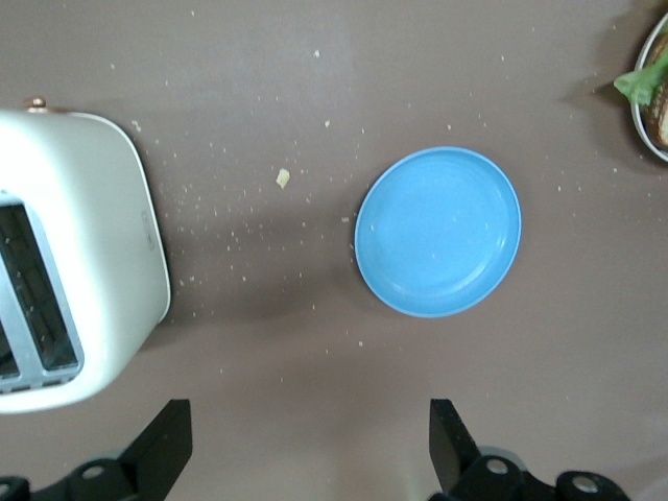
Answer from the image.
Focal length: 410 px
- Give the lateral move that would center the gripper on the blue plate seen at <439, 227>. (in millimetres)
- 131 millimetres to the right, approximately.
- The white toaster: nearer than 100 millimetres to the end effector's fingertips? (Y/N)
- N
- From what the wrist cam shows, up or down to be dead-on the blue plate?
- Needs to go up.
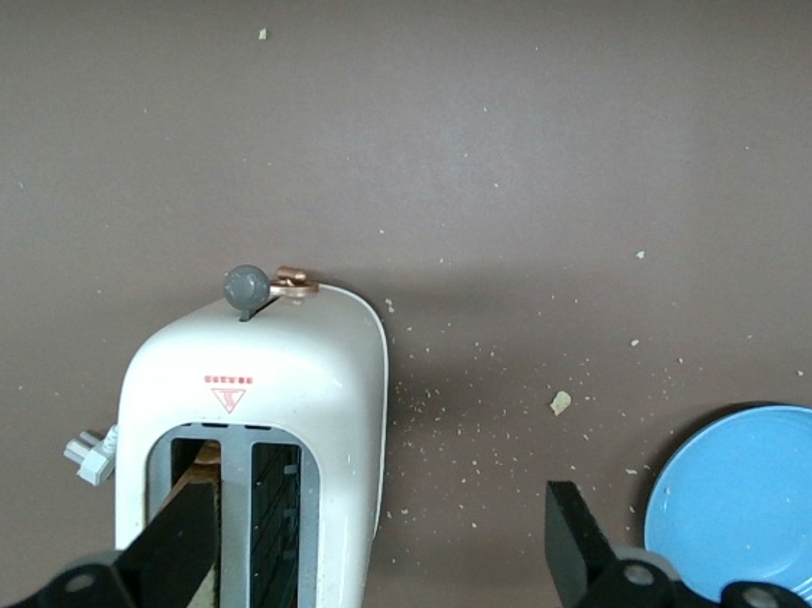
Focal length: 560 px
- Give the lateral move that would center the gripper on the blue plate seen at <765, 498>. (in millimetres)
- 293 millimetres to the right, approximately.
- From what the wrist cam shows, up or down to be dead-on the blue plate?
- Needs to go down.
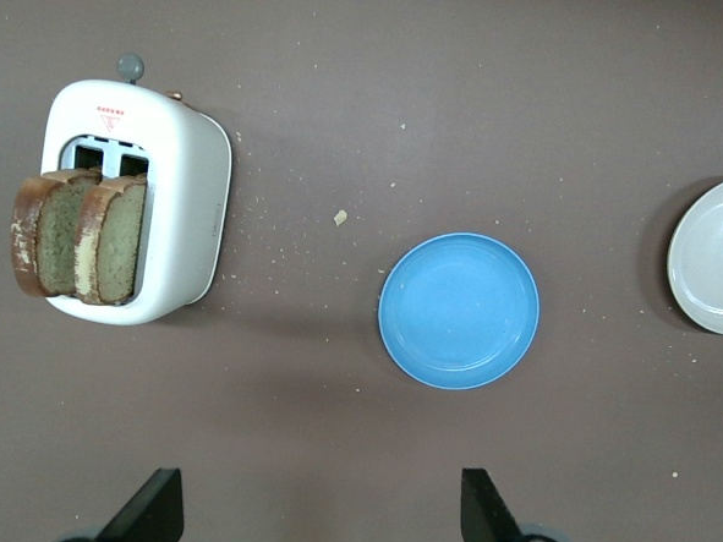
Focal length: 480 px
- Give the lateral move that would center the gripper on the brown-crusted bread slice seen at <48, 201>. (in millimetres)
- 226 millimetres to the left, approximately.
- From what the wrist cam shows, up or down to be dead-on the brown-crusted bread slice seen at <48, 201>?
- Needs to go up.
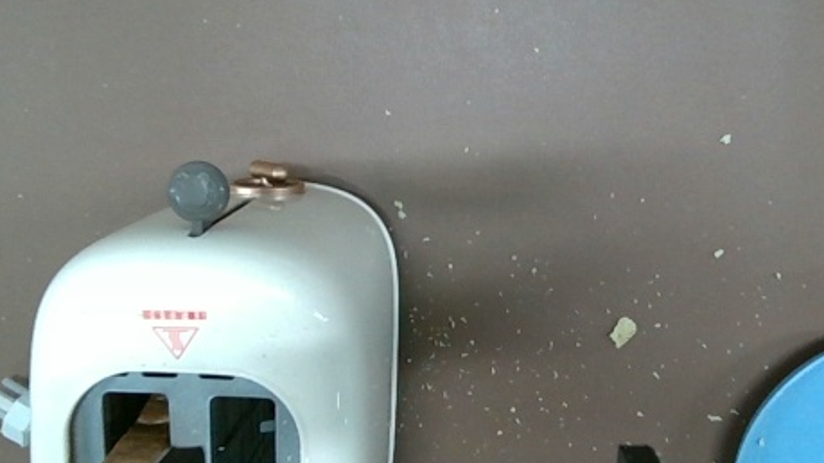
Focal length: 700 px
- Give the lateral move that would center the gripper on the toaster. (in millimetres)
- 70 millimetres to the left, approximately.
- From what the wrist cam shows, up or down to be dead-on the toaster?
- Needs to go up.
